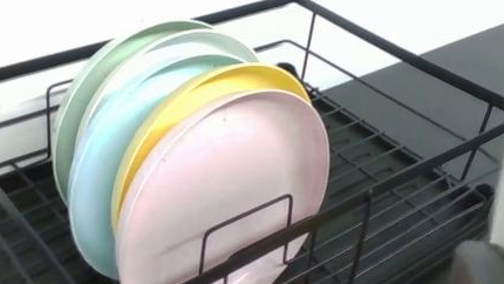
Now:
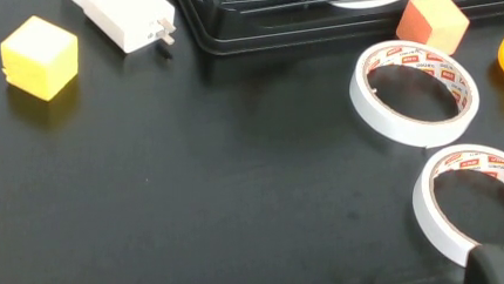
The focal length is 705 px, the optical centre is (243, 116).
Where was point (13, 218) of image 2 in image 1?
out of view
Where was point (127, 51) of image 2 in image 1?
out of view
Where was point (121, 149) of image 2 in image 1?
out of view
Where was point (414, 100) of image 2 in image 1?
out of view
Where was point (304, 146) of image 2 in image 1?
out of view
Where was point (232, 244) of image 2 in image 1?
out of view
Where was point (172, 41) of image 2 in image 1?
out of view
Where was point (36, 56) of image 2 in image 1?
out of view
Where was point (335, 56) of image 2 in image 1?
out of view
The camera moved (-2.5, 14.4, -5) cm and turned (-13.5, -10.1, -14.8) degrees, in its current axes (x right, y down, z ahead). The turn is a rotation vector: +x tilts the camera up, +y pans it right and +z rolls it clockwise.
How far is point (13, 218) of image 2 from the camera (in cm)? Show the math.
Match in image 1: out of view, so can't triangulate
Estimated depth ≈ 42.5 cm
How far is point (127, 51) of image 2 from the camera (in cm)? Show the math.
Match in image 1: out of view, so can't triangulate
Estimated depth ≈ 53.9 cm
